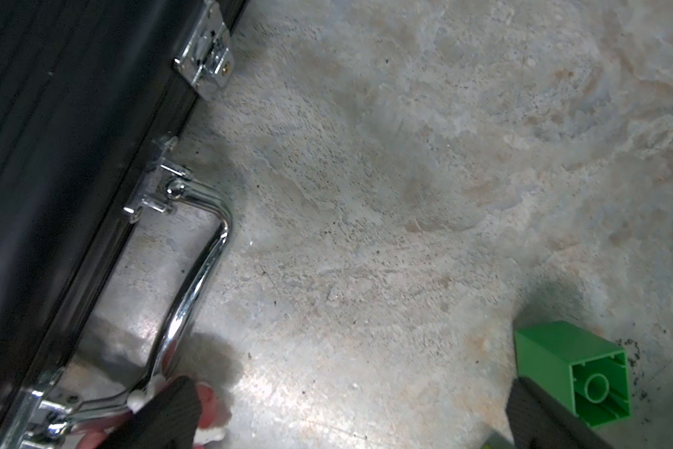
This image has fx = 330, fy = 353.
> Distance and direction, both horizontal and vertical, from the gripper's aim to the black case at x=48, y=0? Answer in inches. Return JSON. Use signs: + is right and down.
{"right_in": -3.5, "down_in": -3.7}
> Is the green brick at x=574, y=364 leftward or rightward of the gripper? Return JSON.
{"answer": "right"}
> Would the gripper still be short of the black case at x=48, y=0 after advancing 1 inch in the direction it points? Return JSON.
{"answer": true}
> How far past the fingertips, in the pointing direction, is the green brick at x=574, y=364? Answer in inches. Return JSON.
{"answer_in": 1.6}
